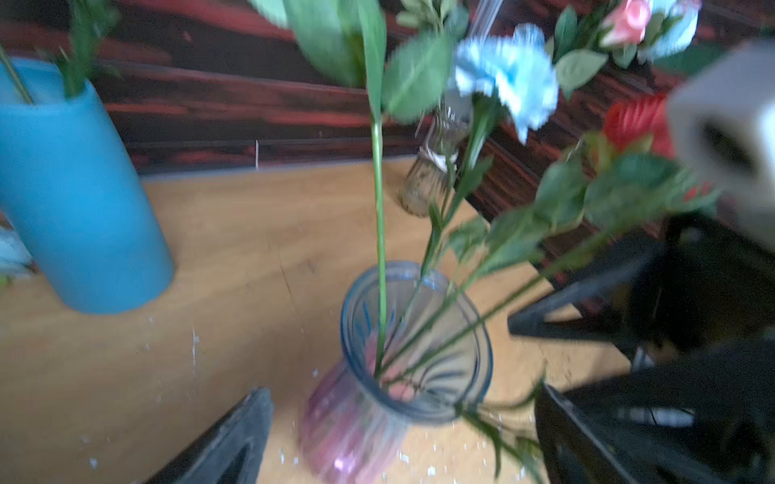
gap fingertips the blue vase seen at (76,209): 29.2 centimeters.
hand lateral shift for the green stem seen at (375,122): Left 1.2 centimeters.
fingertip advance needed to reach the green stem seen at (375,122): 10.1 centimeters.
